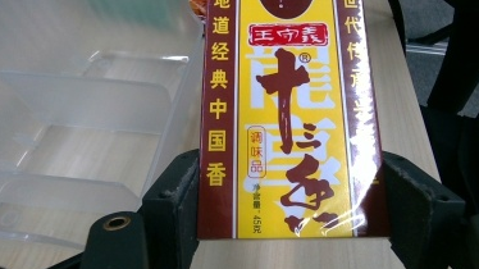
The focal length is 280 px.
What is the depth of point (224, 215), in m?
0.08
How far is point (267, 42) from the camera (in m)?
0.09
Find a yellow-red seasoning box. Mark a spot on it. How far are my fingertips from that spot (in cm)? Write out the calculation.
Where the fingertips would meet: pixel (287, 169), depth ≈ 11.4 cm
Yellow-red seasoning box: pixel (291, 172), depth ≈ 7.7 cm
Ahead = object depth - fingertip depth = 7.7 - 11.4 = -3.7 cm
Right of the fingertips ≈ -0.2 cm
Down from the fingertips ≈ -0.2 cm
Distance = sqrt(ahead^2 + right^2 + down^2) = sqrt((-3.7)^2 + (-0.2)^2 + (-0.2)^2) = 3.7 cm
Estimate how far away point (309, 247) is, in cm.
20.4
